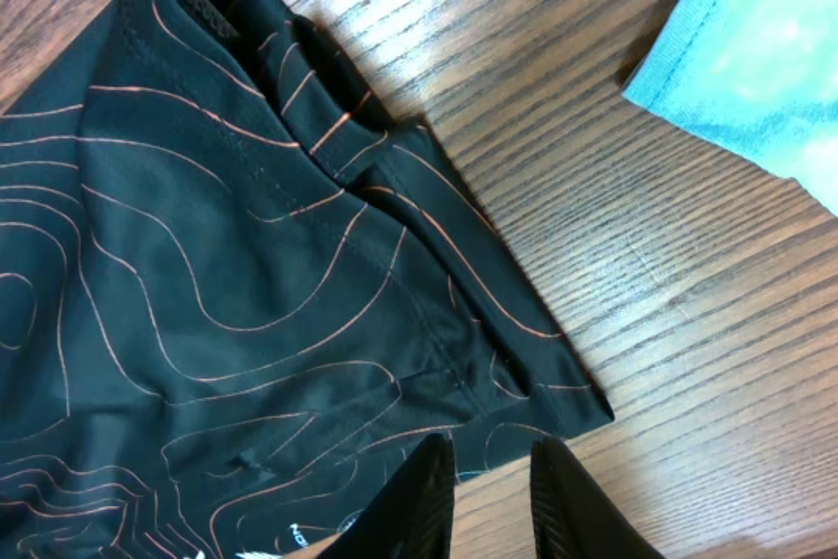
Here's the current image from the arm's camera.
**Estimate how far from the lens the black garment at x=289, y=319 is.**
about 0.179m

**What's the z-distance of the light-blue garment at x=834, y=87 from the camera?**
about 0.140m

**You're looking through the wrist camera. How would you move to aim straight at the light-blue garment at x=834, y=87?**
right: 0.096m and up: 0.061m

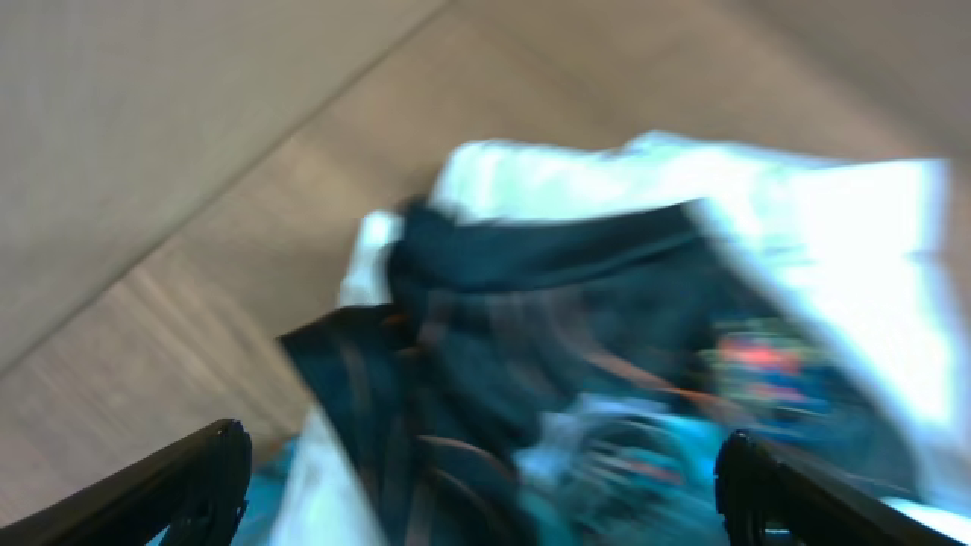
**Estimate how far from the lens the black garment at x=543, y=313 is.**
about 0.221m

